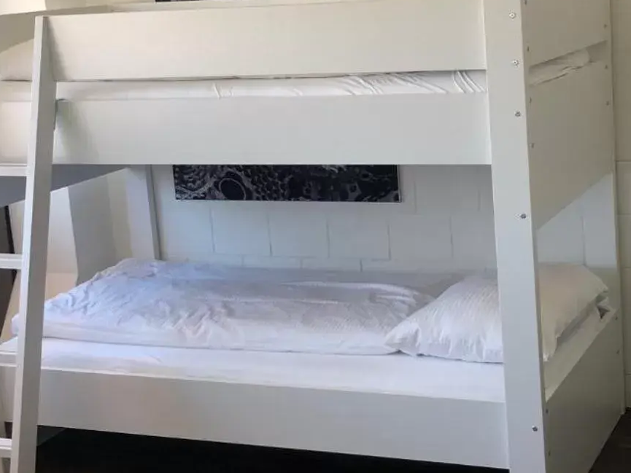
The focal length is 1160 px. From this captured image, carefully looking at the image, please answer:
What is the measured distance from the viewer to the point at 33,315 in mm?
3444

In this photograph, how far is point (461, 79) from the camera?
9.73 ft

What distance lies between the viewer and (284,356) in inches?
139

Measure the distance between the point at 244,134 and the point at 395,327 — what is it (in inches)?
28.8

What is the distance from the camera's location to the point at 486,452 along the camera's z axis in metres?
3.12

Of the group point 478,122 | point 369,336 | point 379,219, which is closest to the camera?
point 478,122

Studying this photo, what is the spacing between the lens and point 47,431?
4078 millimetres

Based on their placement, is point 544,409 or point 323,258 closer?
point 544,409

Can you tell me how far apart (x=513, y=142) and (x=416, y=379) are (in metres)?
0.76

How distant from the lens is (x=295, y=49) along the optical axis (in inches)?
121

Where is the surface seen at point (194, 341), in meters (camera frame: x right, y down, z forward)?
(-0.37, 0.32, 3.68)

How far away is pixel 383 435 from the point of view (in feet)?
10.6

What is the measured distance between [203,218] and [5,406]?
101 centimetres

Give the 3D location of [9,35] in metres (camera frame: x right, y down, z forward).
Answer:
(-0.96, -0.64, 3.80)

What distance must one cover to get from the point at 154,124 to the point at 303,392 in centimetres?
86

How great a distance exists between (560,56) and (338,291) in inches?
47.8

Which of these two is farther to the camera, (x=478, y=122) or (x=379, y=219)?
(x=379, y=219)

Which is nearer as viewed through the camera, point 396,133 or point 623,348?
point 396,133

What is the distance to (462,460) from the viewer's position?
3.16 m

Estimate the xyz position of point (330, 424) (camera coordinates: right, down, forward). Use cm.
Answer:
(5, 53, 331)

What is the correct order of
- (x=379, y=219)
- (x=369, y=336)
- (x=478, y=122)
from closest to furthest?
(x=478, y=122) < (x=369, y=336) < (x=379, y=219)

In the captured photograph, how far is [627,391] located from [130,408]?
64.1 inches

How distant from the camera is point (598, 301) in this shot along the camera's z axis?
12.1 feet
